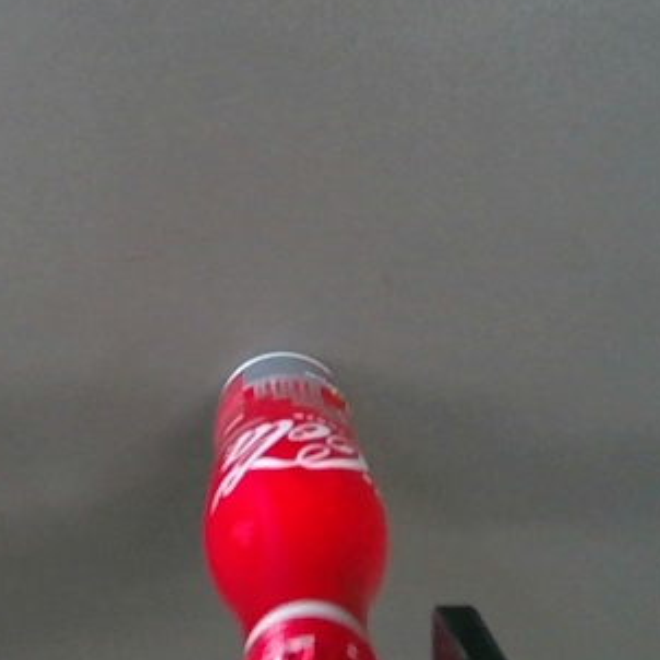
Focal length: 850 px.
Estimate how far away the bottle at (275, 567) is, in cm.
20.6
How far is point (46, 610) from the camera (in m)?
0.353
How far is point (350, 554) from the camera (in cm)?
18.9
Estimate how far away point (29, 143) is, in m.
0.313
